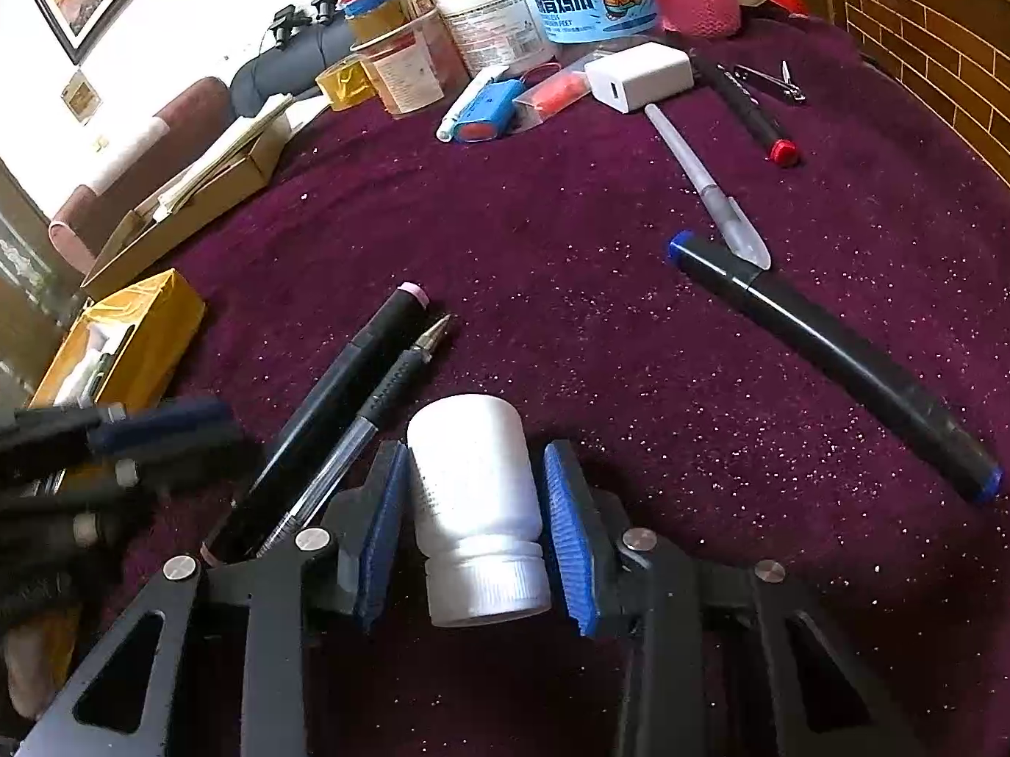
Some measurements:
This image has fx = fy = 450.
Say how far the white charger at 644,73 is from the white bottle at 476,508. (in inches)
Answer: 10.1in.
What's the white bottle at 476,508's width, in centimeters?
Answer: 3.0cm.
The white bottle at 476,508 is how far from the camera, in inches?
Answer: 4.0in.
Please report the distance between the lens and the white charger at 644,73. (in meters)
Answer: 0.223m.
